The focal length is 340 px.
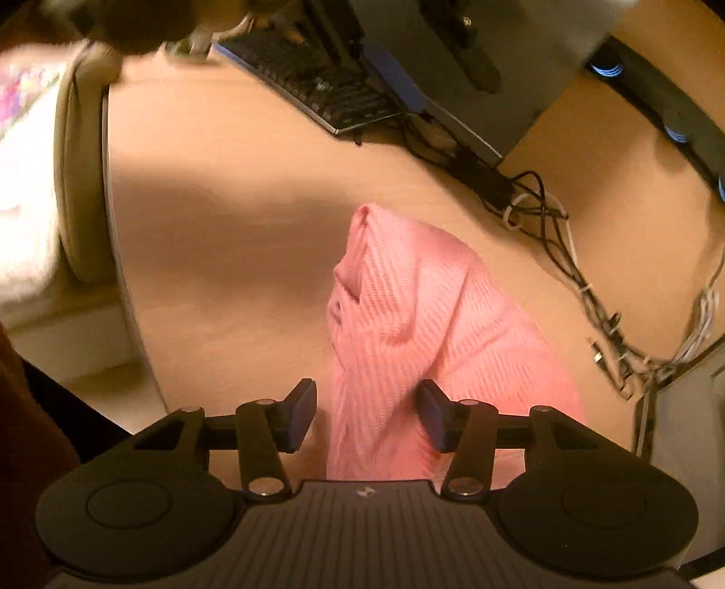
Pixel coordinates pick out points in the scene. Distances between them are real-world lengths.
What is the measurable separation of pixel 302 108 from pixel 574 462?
488 mm

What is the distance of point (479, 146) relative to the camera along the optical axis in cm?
33.2

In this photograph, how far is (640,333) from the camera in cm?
40.0

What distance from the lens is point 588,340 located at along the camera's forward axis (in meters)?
0.386

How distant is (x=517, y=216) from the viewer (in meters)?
0.477

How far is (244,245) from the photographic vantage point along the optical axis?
22.9cm

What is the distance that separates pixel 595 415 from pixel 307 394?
338 millimetres

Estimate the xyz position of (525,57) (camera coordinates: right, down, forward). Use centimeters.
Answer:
(17.5, -27.7, 26.3)

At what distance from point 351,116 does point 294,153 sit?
0.123 meters

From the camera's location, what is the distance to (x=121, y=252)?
0.179 metres

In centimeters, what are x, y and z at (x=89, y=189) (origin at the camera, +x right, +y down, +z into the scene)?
(-45.8, -20.0, 39.2)

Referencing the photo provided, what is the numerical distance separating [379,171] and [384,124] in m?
0.168

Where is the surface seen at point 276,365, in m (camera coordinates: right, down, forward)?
(-0.051, 0.032, 0.186)

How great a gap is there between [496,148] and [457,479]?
359 mm

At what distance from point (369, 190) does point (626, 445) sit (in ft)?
1.418

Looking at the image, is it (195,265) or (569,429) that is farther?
(195,265)

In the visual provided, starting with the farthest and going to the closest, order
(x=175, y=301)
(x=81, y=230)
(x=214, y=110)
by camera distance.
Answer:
(x=81, y=230) → (x=214, y=110) → (x=175, y=301)

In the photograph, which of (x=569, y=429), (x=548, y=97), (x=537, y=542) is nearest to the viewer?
(x=537, y=542)

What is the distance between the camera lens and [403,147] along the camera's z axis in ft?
1.589

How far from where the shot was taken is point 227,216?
238mm

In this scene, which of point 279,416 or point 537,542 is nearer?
point 537,542

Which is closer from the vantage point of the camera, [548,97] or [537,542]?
[537,542]

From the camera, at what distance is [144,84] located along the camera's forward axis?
0.319 meters
